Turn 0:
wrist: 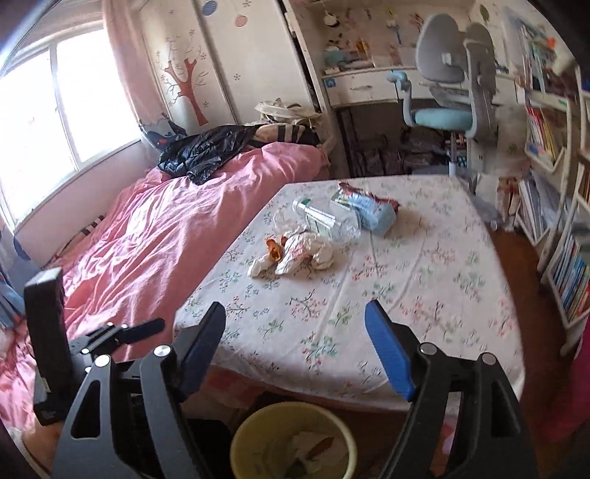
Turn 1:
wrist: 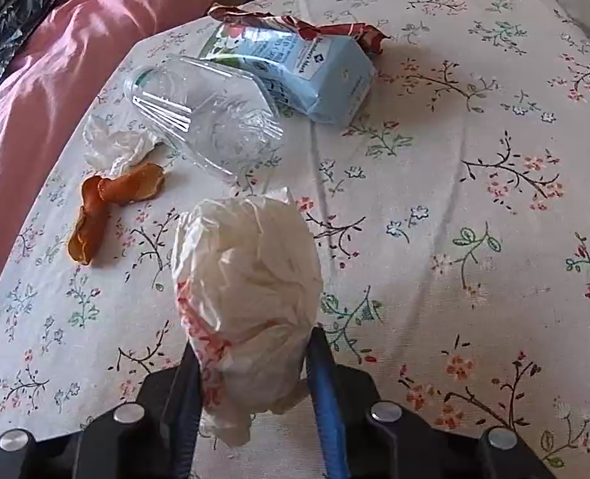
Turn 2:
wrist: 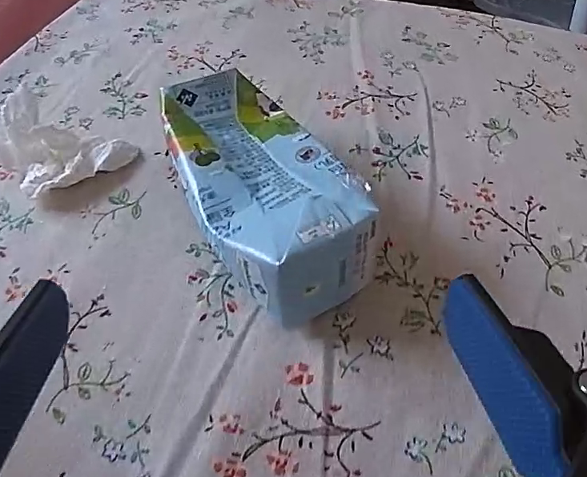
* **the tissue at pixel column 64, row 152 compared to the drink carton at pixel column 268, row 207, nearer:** the drink carton
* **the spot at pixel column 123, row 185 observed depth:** 0.25 meters
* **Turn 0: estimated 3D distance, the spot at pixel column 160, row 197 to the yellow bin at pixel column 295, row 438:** 1.01 meters
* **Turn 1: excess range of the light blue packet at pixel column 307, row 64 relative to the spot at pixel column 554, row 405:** 0.09 meters
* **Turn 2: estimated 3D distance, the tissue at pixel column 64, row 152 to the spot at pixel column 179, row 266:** 0.10 meters
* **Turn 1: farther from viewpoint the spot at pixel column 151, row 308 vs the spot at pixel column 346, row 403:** the spot at pixel column 151, row 308
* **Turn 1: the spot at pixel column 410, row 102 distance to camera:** 0.22 meters
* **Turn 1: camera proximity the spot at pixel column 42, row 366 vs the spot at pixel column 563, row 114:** the spot at pixel column 563, row 114
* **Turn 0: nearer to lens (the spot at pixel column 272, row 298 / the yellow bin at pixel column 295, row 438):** the spot at pixel column 272, row 298
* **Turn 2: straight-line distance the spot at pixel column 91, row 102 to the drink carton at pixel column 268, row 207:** 0.18 meters
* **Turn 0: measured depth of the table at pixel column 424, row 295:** 0.25 meters
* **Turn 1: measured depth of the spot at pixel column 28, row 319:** 0.24 meters
